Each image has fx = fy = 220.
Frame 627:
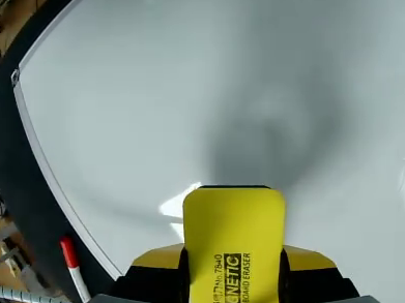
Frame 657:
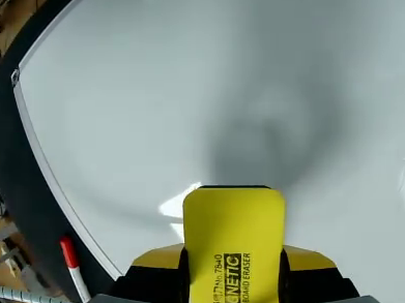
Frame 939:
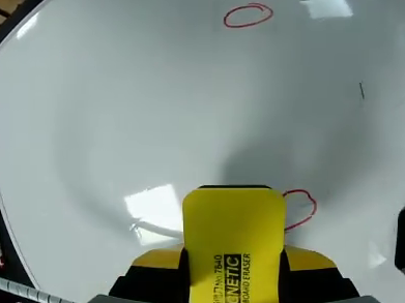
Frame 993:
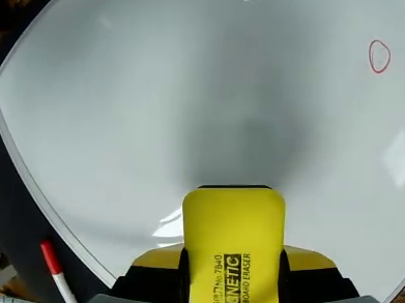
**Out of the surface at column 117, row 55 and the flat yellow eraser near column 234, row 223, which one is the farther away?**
surface at column 117, row 55

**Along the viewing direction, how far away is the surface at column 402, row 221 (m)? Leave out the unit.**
0.157

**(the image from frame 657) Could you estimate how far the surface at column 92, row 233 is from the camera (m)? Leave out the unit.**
0.194

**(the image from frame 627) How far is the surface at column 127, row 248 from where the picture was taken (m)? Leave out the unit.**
0.189

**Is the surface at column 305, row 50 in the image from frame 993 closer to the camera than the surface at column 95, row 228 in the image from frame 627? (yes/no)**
yes

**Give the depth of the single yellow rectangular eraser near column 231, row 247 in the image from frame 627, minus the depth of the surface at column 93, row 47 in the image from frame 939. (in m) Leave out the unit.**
-0.078

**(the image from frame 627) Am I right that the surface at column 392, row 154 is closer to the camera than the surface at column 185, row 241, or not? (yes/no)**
no

